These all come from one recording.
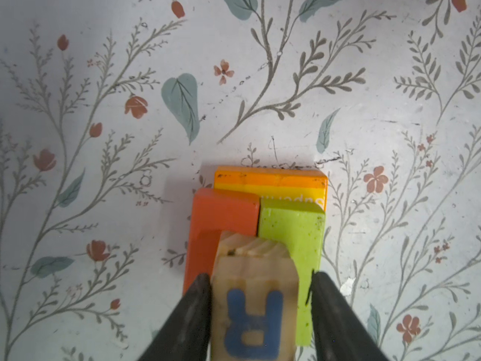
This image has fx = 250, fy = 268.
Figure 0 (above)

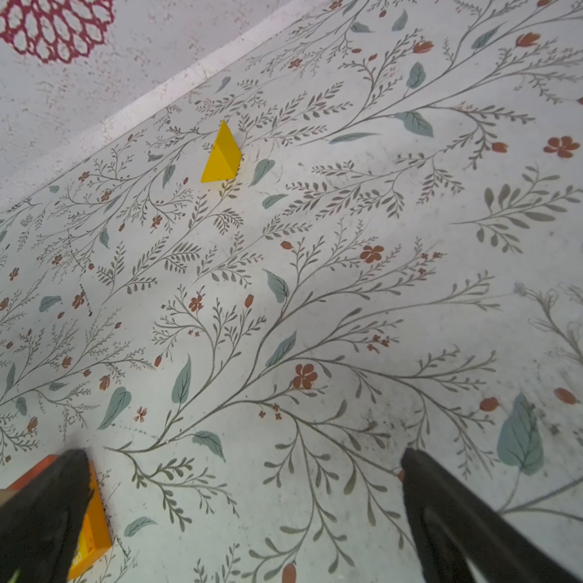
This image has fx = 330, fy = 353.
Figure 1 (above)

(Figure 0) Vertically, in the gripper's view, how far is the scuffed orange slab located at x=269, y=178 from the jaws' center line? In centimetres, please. up by 1.6
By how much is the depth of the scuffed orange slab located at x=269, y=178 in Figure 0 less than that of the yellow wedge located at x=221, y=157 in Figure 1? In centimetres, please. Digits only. 17.1
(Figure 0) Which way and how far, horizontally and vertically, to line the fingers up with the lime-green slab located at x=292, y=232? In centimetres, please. right by 1.3 / up by 0.3
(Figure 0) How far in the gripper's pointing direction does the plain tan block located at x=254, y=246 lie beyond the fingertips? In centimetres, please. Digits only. 1.3
